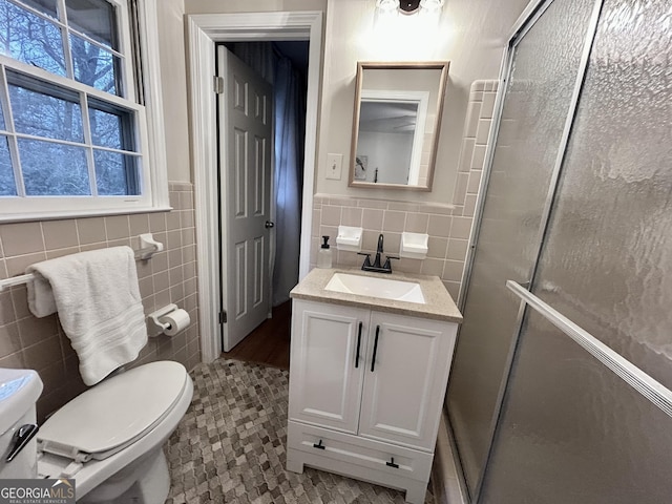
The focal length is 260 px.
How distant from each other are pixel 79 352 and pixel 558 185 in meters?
1.62

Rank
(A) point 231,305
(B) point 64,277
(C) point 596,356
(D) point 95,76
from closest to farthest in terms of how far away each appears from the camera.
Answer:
(C) point 596,356, (B) point 64,277, (D) point 95,76, (A) point 231,305

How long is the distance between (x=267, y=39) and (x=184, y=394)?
1.76 meters

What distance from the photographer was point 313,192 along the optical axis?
4.85 ft

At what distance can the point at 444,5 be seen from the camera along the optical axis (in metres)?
1.18

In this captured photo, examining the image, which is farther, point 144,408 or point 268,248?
point 268,248

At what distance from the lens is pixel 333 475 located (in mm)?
1196

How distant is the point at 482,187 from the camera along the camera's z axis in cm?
130

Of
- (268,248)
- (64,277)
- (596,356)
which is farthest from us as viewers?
(268,248)

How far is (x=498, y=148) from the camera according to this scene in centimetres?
122

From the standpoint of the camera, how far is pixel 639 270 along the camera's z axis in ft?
1.60

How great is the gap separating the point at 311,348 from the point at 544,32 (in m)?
1.46

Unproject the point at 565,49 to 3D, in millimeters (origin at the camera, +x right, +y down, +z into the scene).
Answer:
(701, -618, 804)

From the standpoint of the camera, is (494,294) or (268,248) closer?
(494,294)

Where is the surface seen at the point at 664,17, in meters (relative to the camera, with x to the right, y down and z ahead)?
(0.61, -0.44, 0.49)

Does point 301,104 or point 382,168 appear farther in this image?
point 301,104

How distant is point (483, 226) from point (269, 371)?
63.5 inches

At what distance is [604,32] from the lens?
64 centimetres

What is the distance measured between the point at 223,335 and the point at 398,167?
165 cm

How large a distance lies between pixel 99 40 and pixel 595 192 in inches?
71.6

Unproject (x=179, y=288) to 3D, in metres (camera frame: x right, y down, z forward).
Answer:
(-0.93, 0.21, 1.55)

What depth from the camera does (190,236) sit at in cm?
160

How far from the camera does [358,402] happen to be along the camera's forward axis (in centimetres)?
107
